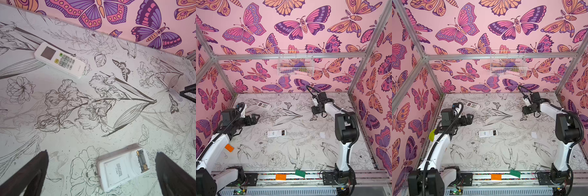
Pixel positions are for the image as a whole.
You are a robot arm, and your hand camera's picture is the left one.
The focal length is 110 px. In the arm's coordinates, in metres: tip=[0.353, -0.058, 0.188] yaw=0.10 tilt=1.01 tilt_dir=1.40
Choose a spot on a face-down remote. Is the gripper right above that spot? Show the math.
Face-down remote: at (120, 169)
Spot straight below the gripper: (67, 159)
Gap right in the picture ≈ 0.123 m
Gap up in the picture ≈ -0.022 m
Picture right, in the arm's axes = (cos(yaw), sin(yaw)) = (cos(0.10), sin(0.10)) = (0.995, 0.100)
Picture up, in the arm's axes = (-sin(yaw), cos(yaw)) = (-0.100, 0.995)
Move = gap right × picture right + gap up × picture up = 0.123 × (0.995, 0.100) + (-0.022) × (-0.100, 0.995) = (0.125, -0.010) m
New position = tip + move = (0.353, -0.058) + (0.125, -0.010) = (0.478, -0.068) m
Length of the move = √(0.125² + (-0.010)²) = 0.125 m
Lined up (within 0.02 m)? 0.125 ≥ 0.02, so no
